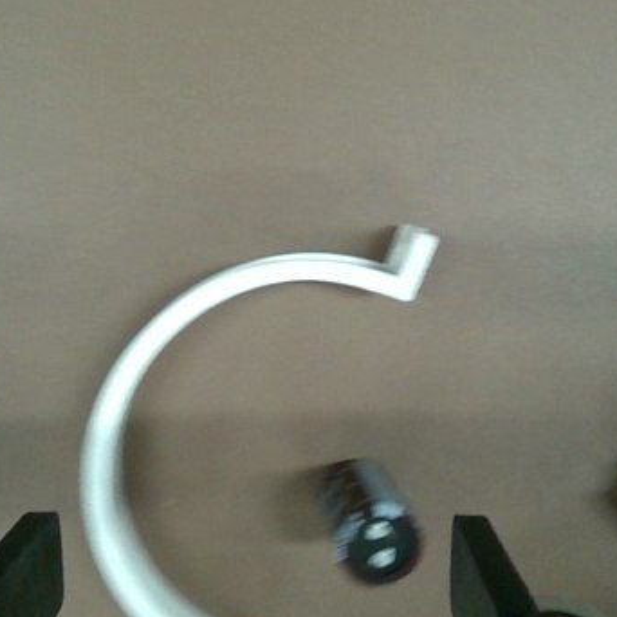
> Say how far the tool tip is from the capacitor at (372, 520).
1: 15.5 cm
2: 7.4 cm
2
